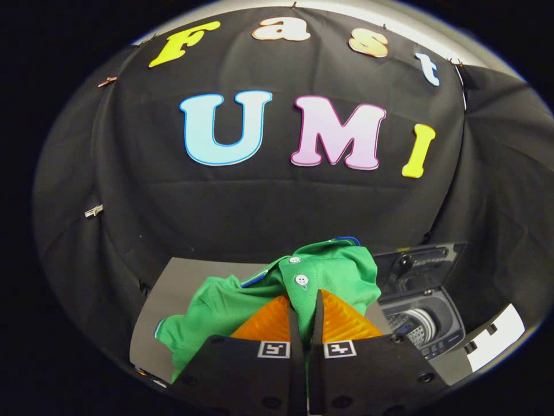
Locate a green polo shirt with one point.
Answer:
(234, 301)

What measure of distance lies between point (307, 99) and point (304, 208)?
0.487 meters

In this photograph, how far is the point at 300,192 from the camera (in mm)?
726

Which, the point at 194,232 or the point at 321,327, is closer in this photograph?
the point at 321,327

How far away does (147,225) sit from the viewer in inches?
29.15

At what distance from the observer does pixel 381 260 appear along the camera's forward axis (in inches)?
14.29

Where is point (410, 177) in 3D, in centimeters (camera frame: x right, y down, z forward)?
(60.7, -17.2, 71.0)

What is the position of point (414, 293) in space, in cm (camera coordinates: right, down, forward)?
(40.3, 30.0, 40.2)

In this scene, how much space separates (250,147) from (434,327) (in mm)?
982

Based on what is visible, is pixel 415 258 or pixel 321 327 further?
pixel 415 258

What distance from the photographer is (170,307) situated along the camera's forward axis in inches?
9.65

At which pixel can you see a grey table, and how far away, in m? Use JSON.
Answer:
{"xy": [188, 277], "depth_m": 0.326}

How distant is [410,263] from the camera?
0.354 meters

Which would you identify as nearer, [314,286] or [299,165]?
[314,286]

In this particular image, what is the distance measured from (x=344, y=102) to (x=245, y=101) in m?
0.353

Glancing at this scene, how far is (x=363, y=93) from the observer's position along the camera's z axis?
537 millimetres

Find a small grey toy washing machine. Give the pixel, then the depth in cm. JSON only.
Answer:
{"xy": [425, 323], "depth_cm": 36.5}

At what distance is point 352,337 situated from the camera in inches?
2.61

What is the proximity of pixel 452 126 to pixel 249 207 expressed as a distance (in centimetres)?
112.9

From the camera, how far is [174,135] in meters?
0.565
